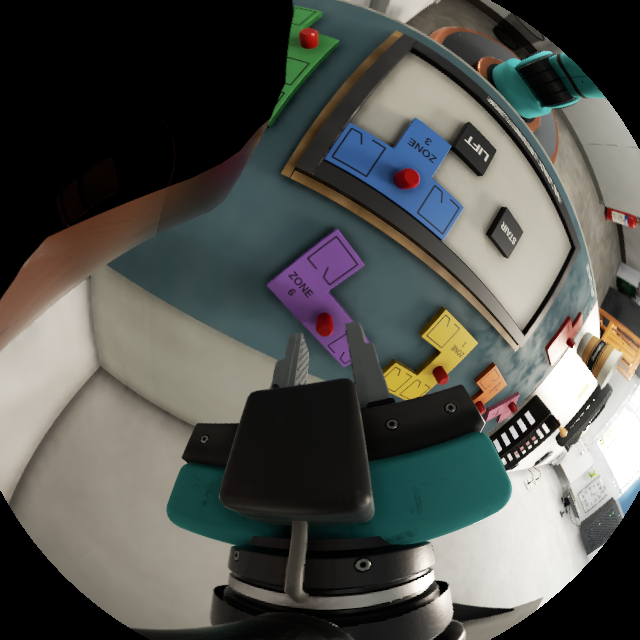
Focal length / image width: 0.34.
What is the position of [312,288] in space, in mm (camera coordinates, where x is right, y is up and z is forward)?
(-6, 25, 171)

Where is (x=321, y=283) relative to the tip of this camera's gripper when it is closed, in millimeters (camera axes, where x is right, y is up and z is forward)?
(-3, 42, 11)

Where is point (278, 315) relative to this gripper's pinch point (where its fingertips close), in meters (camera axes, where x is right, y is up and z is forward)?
(-0.042, 0.018, 0.033)

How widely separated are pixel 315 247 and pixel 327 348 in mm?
91

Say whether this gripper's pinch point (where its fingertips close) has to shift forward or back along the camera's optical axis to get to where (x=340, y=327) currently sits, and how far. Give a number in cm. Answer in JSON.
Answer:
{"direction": "forward", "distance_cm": 2.9}

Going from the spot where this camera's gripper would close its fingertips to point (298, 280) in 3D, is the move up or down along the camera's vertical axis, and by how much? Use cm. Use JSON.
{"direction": "up", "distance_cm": 4.5}

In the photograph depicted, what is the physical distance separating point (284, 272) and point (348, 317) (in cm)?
6.5

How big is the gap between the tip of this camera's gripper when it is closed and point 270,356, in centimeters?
8.1

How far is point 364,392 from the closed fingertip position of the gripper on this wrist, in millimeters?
70

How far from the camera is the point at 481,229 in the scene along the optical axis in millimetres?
143

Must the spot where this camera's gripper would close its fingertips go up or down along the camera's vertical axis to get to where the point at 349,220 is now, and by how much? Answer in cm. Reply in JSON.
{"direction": "up", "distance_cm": 8.9}

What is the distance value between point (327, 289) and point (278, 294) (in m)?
0.040

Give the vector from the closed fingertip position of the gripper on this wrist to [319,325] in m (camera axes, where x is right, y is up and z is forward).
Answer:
(-0.005, 0.010, 0.009)

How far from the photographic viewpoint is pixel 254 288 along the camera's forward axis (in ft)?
0.589

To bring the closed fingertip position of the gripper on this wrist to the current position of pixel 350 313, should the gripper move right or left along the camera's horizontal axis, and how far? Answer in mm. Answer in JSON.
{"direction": "right", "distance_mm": 22}

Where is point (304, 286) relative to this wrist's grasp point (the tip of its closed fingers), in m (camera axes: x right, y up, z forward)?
(-0.017, 0.040, 0.011)

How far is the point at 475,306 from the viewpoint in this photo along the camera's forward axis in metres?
0.178

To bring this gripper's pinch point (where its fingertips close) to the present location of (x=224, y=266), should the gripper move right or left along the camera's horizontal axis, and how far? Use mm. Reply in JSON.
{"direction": "left", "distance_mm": 86}

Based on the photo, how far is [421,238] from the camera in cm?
14.4

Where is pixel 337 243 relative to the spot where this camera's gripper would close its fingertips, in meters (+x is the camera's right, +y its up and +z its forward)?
(0.008, 0.070, -0.005)
